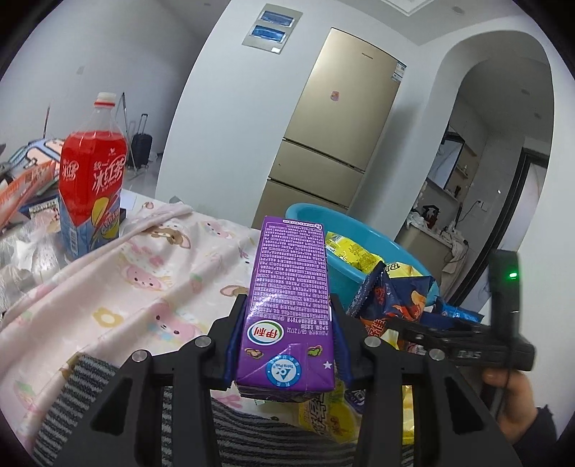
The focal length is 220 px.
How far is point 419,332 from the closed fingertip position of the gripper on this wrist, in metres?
0.117

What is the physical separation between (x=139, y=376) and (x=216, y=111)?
1.838 m

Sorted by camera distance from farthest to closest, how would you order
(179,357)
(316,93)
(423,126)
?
(423,126) > (316,93) > (179,357)

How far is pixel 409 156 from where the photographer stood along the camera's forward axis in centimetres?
125.1

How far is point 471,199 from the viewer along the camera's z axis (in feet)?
5.612

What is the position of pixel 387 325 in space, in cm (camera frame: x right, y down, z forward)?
(8.8, 7.4, 17.1)

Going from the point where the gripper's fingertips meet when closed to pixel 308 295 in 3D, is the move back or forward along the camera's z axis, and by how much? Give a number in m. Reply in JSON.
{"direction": "back", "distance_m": 0.027}

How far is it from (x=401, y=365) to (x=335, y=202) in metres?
1.307

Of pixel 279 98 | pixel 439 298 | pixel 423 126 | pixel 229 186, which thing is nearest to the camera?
pixel 439 298

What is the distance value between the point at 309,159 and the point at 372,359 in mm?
1244

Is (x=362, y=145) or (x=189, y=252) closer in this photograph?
(x=189, y=252)

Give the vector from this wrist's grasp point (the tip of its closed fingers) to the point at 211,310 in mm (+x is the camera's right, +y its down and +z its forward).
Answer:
(-93, 50, 122)

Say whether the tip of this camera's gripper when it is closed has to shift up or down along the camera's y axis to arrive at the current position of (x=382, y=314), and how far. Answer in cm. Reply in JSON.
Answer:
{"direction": "down", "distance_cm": 3.5}

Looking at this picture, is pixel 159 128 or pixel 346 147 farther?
pixel 159 128

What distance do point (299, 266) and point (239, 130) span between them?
5.639ft

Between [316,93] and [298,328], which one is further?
[316,93]

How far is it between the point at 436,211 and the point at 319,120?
146.3cm

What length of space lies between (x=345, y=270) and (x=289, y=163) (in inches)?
41.19

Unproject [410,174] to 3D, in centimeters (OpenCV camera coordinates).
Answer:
(84.7, -46.7, 130.4)

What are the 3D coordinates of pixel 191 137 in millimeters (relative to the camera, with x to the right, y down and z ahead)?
(-783, -846, 1533)

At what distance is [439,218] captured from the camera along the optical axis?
1870mm

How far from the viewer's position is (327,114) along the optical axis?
3.535 feet

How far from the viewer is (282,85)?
54.87 inches

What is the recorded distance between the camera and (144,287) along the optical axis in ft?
0.747

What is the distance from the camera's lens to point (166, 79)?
7.505ft

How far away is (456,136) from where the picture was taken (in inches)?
61.35

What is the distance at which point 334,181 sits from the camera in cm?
125.5
